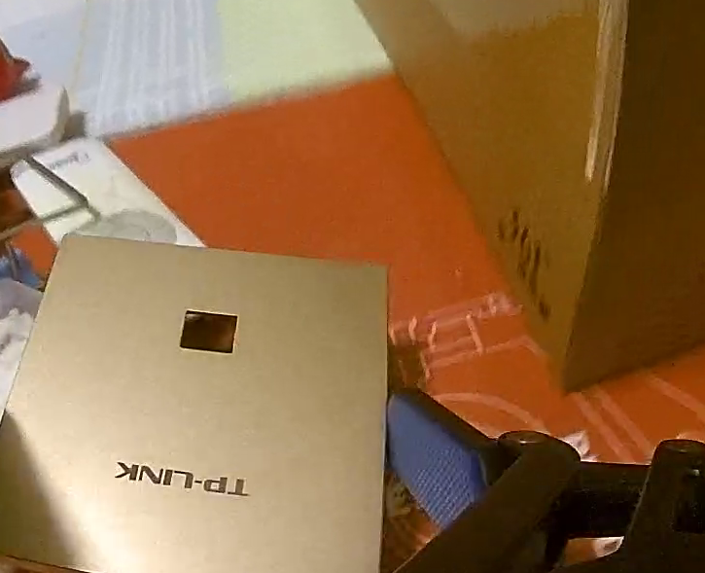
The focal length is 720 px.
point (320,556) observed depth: 120 millimetres
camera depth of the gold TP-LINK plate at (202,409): 132 millimetres
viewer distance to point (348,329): 144 millimetres
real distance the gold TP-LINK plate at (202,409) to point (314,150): 165 millimetres
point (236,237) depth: 251 millimetres
